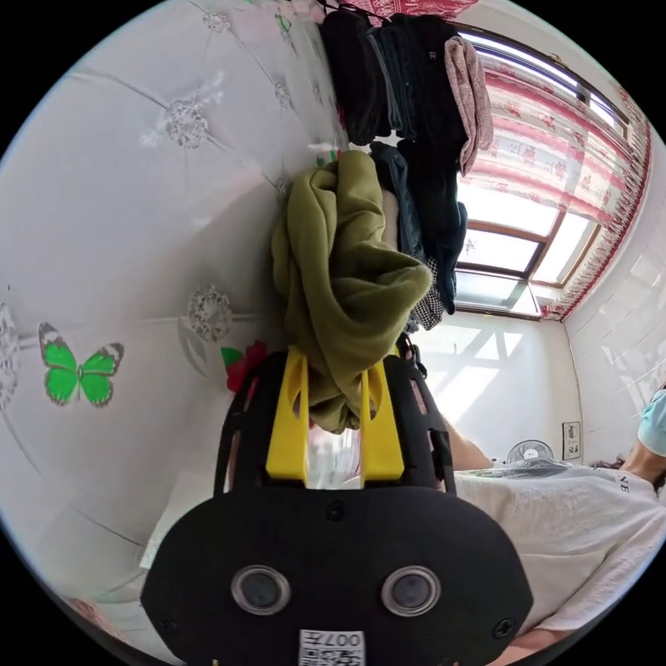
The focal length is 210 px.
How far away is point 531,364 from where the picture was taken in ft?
5.488

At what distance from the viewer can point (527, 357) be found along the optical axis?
1720 millimetres

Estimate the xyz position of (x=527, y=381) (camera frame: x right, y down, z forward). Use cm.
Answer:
(204.2, 47.9, 161.6)

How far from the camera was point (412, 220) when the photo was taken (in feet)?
1.515

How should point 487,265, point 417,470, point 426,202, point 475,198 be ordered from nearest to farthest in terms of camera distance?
1. point 417,470
2. point 426,202
3. point 475,198
4. point 487,265

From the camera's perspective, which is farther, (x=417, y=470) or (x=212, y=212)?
(x=212, y=212)

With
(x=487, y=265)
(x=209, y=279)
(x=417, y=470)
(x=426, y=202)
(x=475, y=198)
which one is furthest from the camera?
(x=487, y=265)

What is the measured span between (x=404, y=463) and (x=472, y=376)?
2265 millimetres

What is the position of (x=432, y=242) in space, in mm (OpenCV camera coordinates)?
(266, -248, 507)

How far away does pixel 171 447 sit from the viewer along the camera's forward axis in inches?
2.96

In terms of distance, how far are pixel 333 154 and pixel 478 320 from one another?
7.890 ft

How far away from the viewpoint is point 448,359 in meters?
1.960

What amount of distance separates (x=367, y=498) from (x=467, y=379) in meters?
2.253

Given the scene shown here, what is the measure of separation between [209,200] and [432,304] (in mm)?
699

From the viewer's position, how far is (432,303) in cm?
66.2

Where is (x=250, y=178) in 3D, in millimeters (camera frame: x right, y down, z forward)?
(-59, -110, 122)

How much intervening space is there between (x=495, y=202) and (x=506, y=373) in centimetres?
167.2

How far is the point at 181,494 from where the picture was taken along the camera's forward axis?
0.072m

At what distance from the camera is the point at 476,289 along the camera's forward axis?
6.750 ft

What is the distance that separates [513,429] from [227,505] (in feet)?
7.979

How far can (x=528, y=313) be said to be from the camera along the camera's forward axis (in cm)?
180.8

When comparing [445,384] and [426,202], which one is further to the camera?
[445,384]

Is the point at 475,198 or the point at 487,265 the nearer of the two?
the point at 475,198
